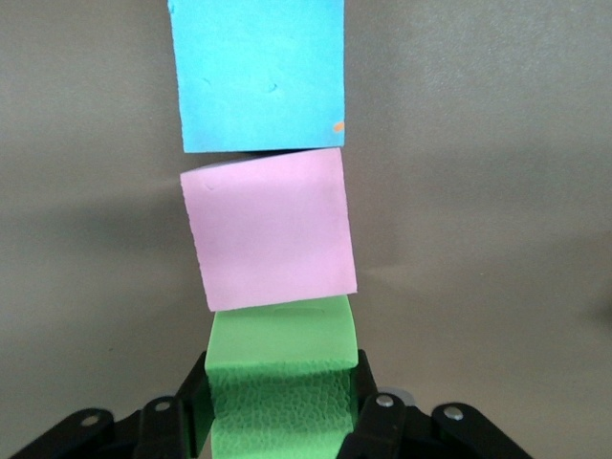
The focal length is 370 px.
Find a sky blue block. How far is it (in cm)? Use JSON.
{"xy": [260, 62], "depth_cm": 12.6}
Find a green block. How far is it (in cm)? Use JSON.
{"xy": [281, 360], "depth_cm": 13.9}
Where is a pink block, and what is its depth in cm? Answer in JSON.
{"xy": [269, 217], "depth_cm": 13.8}
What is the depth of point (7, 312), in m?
0.223
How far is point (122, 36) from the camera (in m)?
0.182
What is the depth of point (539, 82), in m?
0.182
